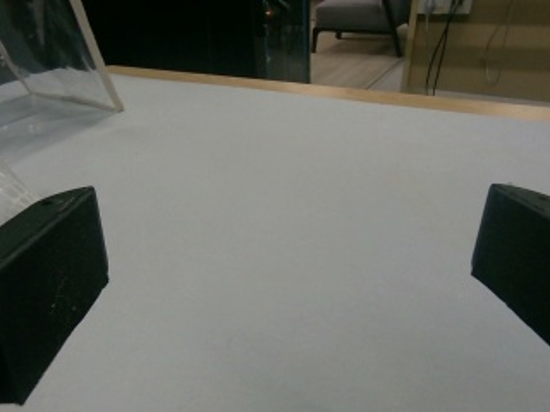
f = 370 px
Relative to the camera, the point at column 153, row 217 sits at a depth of 27 centimeters.
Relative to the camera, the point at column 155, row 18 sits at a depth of 145 centimeters.
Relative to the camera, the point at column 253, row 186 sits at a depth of 30 centimeters.
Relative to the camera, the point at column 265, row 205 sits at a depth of 28 centimeters.
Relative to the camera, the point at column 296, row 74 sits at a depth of 212 centimeters.
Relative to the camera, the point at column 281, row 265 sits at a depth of 22 centimeters.
